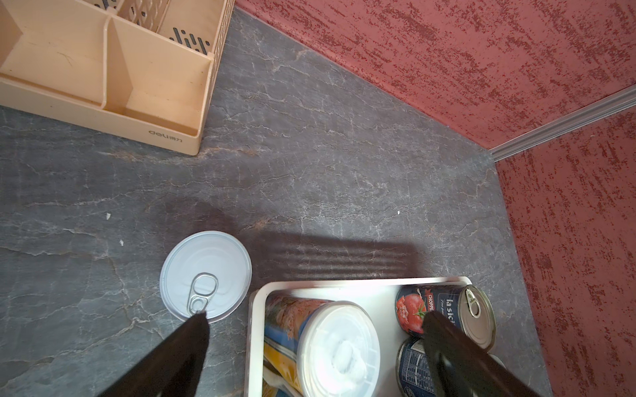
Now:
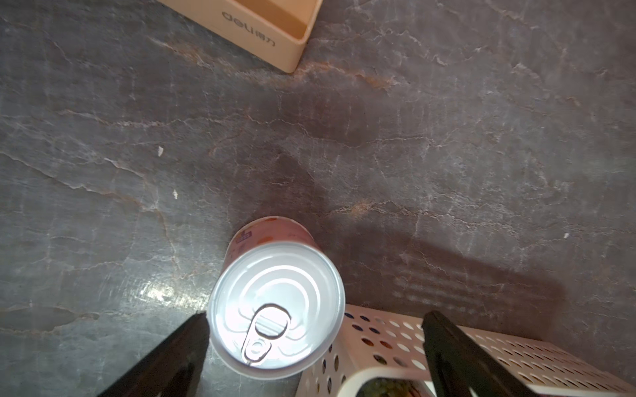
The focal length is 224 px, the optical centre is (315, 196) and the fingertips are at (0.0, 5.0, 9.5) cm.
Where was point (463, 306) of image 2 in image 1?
[353, 273]
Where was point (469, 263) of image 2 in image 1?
[345, 243]
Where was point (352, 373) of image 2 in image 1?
[260, 293]
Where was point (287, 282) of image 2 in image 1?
[210, 257]
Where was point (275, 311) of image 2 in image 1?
[206, 277]
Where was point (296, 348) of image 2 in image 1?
[225, 300]
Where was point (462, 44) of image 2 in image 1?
[295, 126]
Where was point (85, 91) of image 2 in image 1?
[49, 189]
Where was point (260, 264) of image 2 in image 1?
[190, 250]
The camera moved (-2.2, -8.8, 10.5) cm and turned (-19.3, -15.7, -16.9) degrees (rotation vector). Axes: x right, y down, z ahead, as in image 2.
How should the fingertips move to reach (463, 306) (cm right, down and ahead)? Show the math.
Match in image 1: (353, 273)
Lens distortion: small
Corrected for the turn = (353, 273) rotated by (19.3, 15.7, 16.9) degrees = (402, 215)
Shift in y = 215 - 306 = -91 px
Pixels from centre = 215 - 196 = 19 px
Depth = (focal length * move down - pixels from centre * move ahead) / shift = (224 * (-8.8) - 19 * 10.5) / (-91) = (-1971.2 - 199.5) / (-91) = -2170.7 / (-91) = 23.9 cm
Right of the camera: about 15.9 cm
Down from the camera: about 11.0 cm
Offset = (right, down, depth) - fingertips = (15.9, 11.0, 23.9) - (0.0, 5.0, 9.5) = (15.9, 6.0, 14.4) cm
Between the fingers? no
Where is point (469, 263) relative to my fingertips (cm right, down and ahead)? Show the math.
Match in image 1: (345, 243)
Lens distortion: small
Corrected for the turn = (345, 243) rotated by (19.3, 15.7, 16.9) degrees = (405, 184)
Shift in y = 184 - 263 = -79 px
Pixels from centre = 184 - 196 = -12 px
Depth = (focal length * move down - pixels from centre * move ahead) / shift = (224 * (-8.8) - (-12) * 10.5) / (-79) = (-1971.2 - (-126)) / (-79) = -1845.2 / (-79) = 23.4 cm
Right of the camera: about 16.2 cm
Down from the camera: about 6.5 cm
Offset = (right, down, depth) - fingertips = (16.2, 6.5, 23.4) - (0.0, 5.0, 9.5) = (16.2, 1.5, 13.9) cm
Between the fingers? no
